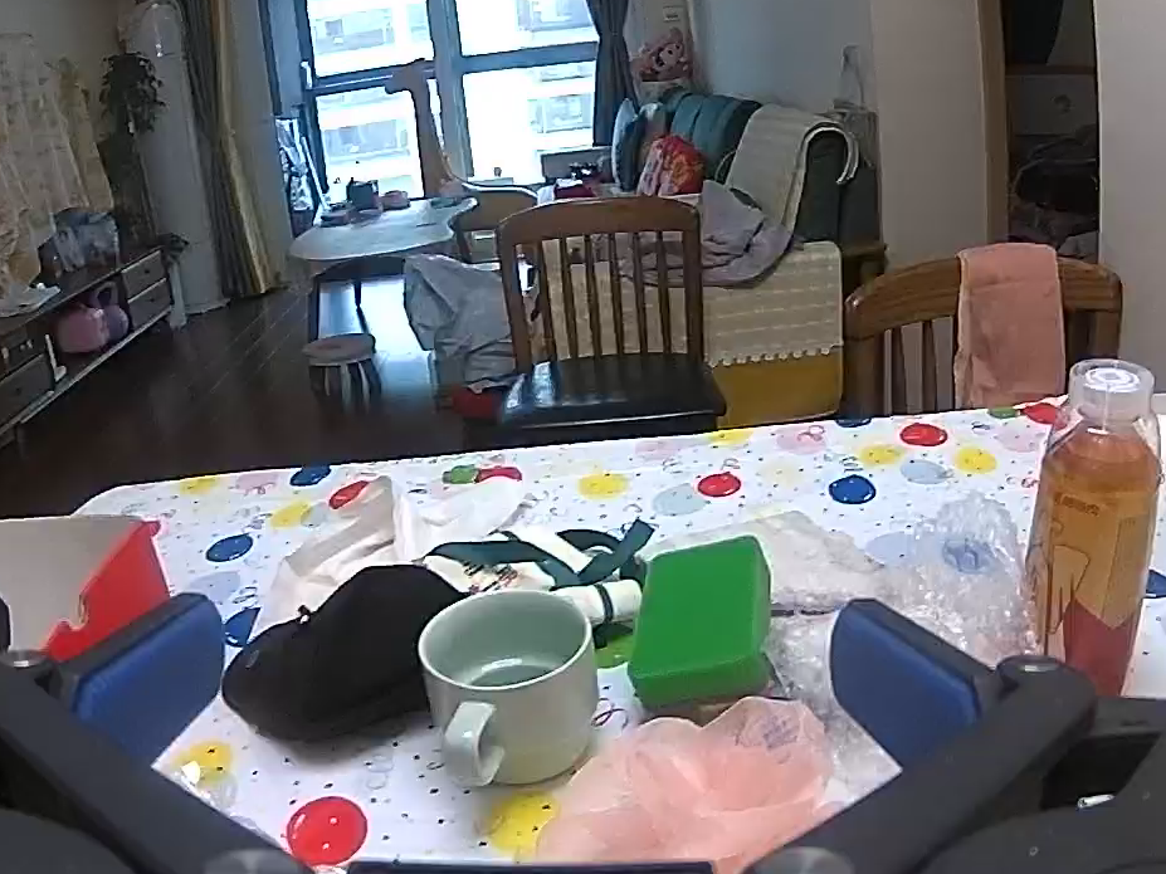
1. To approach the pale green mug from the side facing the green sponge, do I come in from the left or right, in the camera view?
Right.
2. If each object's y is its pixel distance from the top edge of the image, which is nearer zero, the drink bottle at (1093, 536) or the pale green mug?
The drink bottle.
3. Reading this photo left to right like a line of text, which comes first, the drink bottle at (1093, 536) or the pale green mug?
The pale green mug.
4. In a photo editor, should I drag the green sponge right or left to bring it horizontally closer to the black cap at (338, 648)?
Left.
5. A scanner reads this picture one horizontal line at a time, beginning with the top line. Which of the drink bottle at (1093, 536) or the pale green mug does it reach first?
The drink bottle.
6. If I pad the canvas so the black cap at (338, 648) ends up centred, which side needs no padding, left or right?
Right.
